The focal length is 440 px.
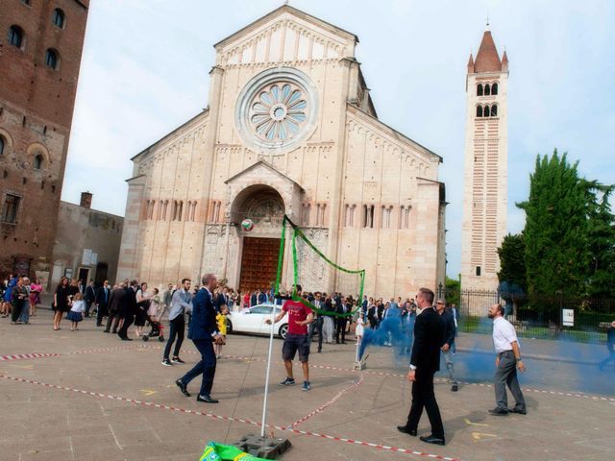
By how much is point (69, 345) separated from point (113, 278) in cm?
2545

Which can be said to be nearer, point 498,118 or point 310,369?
point 310,369

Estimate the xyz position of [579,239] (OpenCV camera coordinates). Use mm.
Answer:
(21165, 709, 34062)

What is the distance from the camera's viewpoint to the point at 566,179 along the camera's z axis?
35750 mm

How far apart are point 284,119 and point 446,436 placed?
74.3 ft

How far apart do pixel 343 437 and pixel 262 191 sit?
20.9 m

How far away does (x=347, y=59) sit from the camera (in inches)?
974

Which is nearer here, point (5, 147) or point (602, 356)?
point (602, 356)

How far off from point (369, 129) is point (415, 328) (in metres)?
19.7

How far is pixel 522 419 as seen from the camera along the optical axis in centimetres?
670

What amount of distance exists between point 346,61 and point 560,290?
23.5 meters

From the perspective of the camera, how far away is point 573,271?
33.3 metres

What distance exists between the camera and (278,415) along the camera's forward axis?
5957 millimetres

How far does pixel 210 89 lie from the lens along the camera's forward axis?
89.1ft

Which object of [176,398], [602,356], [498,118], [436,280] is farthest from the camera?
[498,118]

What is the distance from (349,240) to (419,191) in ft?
14.5

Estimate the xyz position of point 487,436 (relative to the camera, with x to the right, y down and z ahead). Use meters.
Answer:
(2.33, 2.66, 5.66)

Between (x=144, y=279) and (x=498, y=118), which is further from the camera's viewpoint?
(x=498, y=118)

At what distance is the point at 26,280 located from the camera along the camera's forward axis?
14.9 m

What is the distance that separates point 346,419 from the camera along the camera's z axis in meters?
5.98

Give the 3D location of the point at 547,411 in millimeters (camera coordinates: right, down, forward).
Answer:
(3997, 3019, 7309)

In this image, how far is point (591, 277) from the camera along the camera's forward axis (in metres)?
36.2

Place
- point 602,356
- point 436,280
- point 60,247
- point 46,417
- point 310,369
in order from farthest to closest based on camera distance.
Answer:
1. point 60,247
2. point 436,280
3. point 602,356
4. point 310,369
5. point 46,417
